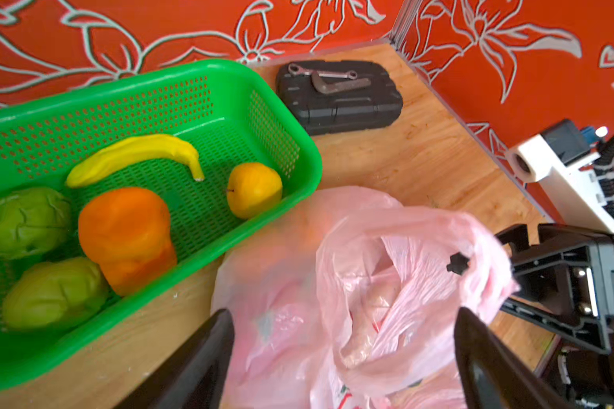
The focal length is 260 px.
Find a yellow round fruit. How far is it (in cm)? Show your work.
Pixel: (255, 187)
Opposite edges: (227, 197), (280, 179)
Size in the image = sqrt((280 - 227)^2 + (197 - 179)^2) = 56 px
Physical size: about 7.4 cm
Depth = focal length * physical size / size in the image = 260 * 7.4 / 56 = 34.4 cm
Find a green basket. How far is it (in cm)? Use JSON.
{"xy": [208, 102], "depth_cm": 44.4}
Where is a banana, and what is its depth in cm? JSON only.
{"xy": [135, 149], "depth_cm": 37.5}
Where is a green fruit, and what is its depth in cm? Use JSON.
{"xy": [59, 293], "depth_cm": 25.4}
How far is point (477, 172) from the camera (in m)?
0.602
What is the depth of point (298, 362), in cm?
23.2
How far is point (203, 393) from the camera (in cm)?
7.9
